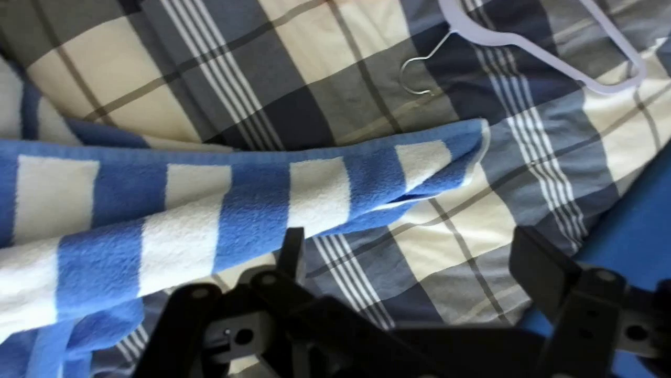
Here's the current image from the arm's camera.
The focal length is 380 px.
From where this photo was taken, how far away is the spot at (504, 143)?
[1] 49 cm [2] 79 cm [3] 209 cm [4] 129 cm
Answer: 1
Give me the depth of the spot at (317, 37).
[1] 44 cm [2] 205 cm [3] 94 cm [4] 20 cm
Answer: 1
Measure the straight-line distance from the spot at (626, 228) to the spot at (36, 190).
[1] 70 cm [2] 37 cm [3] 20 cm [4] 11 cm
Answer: 1
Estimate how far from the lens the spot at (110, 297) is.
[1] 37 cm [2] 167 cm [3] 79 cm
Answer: 1
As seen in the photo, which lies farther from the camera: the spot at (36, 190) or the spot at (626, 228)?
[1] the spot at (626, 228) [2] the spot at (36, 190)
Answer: 1
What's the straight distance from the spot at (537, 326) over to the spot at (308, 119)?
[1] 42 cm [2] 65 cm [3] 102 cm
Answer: 1
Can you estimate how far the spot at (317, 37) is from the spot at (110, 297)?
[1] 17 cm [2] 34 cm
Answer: 2
